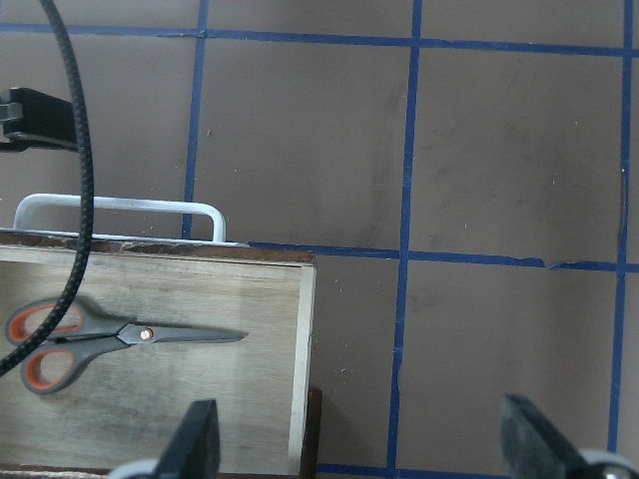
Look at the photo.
> What is the distance that the fingertips are from the scissors at (87, 333)?
approx. 0.301 m
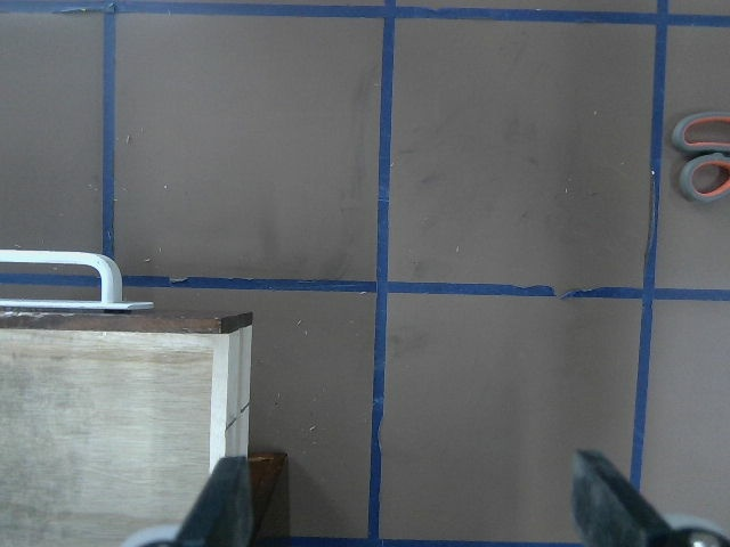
> What is the distance that the fingertips are from the scissors at (703, 119)?
approx. 0.448 m
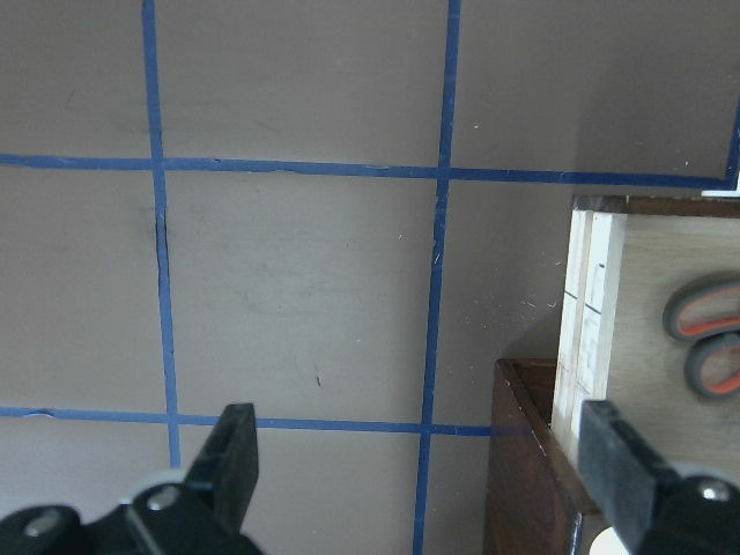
> What is the distance that the fingertips are from the scissors at (700, 315)?
approx. 0.267 m
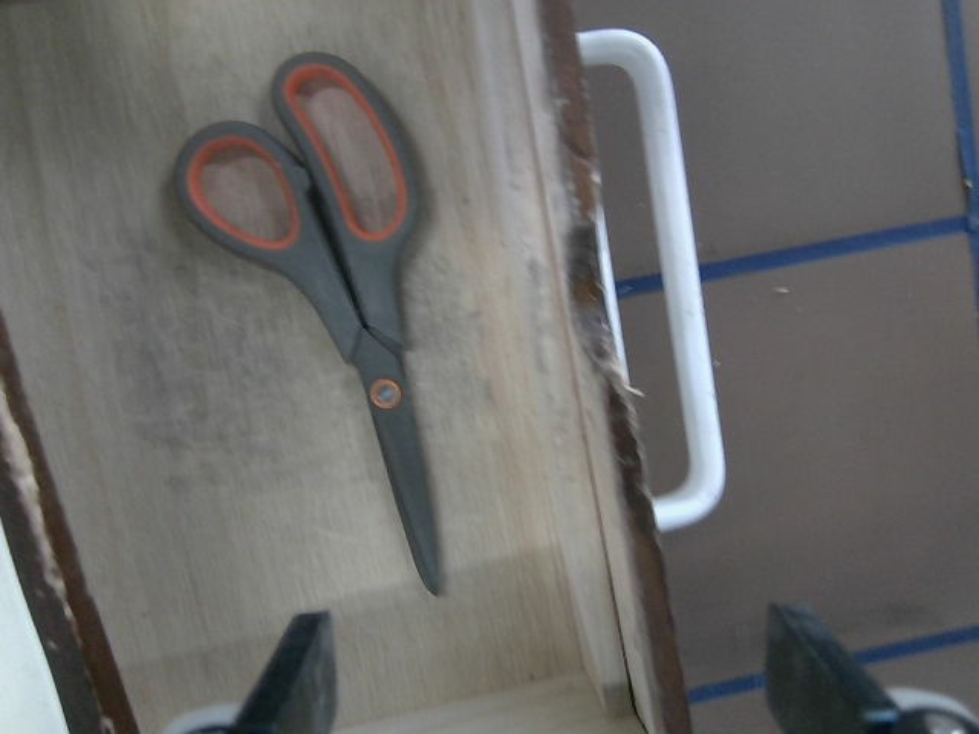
> What is the distance that the fingertips are from the scissors at (331, 245)?
approx. 0.149 m
